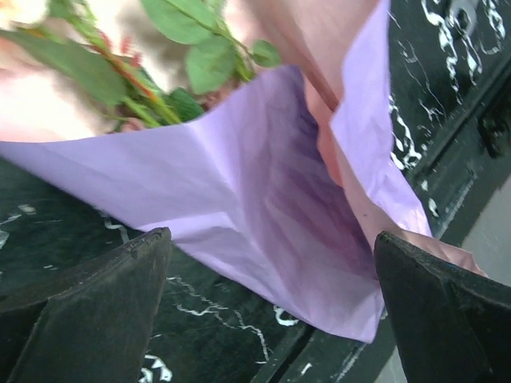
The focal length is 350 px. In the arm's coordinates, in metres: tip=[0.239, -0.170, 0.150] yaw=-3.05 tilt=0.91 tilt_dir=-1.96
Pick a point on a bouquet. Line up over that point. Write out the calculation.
Bouquet: at (247, 200)
Where the gripper would land: (232, 221)
Offset right in the picture ≈ 0.011 m
Offset up in the picture ≈ 0.010 m
Picture right, in the arm's axes = (cos(yaw), sin(yaw)) = (cos(-3.05), sin(-3.05)) = (-0.996, -0.091)
Picture up, in the arm's axes = (-sin(yaw), cos(yaw)) = (0.091, -0.996)
Move = offset right × picture right + offset up × picture up = 0.011 × (-0.996, -0.091) + 0.010 × (0.091, -0.996) = (-0.010, -0.011) m
Goal = tip + move = (0.239, -0.170) + (-0.010, -0.011) = (0.229, -0.181) m
Distance to move = √((-0.010)² + (-0.011)²) = 0.015 m
Lined up before the move (within 0.02 m)? 0.015 < 0.02, so yes
